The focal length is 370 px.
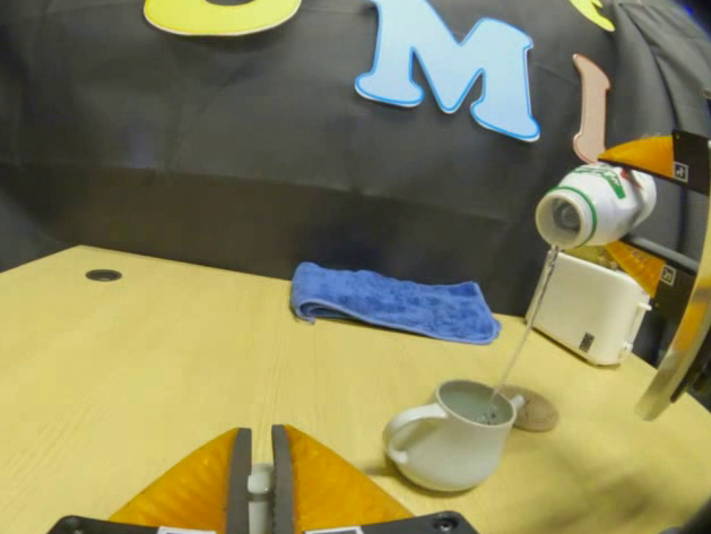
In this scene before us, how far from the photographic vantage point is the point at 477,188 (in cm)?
64.8

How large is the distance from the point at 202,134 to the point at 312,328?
0.415 metres

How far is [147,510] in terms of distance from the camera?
5.9 cm

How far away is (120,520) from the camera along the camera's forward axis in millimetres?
51

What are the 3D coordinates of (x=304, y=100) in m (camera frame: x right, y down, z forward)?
(-0.071, -0.331, 0.562)

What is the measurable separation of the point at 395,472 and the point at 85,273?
0.528 meters

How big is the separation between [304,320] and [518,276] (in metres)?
0.481

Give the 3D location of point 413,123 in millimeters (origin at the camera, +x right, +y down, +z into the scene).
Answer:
(119, -289, 602)

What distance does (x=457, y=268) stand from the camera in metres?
0.685

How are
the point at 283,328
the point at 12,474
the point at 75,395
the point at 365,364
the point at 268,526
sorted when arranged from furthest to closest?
1. the point at 283,328
2. the point at 365,364
3. the point at 75,395
4. the point at 12,474
5. the point at 268,526

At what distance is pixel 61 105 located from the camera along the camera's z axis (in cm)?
42.2

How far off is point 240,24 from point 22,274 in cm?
61.3

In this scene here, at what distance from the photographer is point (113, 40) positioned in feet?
1.360

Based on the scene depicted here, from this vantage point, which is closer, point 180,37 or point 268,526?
point 268,526

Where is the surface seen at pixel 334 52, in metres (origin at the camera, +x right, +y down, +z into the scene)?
(-0.008, -0.442, 0.548)

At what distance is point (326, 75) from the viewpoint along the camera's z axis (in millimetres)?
557

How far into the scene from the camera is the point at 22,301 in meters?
0.296

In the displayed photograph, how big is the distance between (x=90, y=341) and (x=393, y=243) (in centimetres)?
51.7

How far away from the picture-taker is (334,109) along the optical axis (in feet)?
1.885

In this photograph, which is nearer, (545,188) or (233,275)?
(233,275)

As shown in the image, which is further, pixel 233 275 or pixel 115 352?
pixel 233 275

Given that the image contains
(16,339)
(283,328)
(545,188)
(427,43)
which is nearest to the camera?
(16,339)

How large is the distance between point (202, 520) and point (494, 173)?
716 mm
